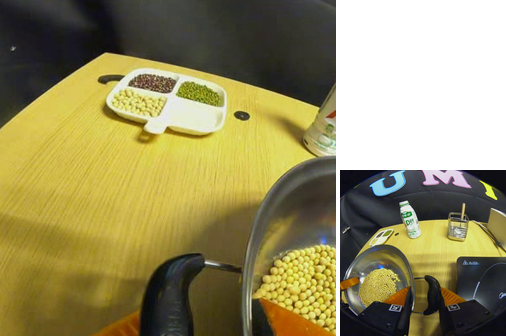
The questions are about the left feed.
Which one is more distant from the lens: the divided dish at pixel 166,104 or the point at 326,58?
The point at 326,58

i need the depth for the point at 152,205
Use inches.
Roughly 9.5 in

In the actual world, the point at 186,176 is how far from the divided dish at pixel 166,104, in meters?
Roughly 0.129 m

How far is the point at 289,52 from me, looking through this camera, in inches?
Roughly 20.9 in

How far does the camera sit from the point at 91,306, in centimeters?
Roughly 15.9 cm

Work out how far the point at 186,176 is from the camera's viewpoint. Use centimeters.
Roughly 27.9 cm

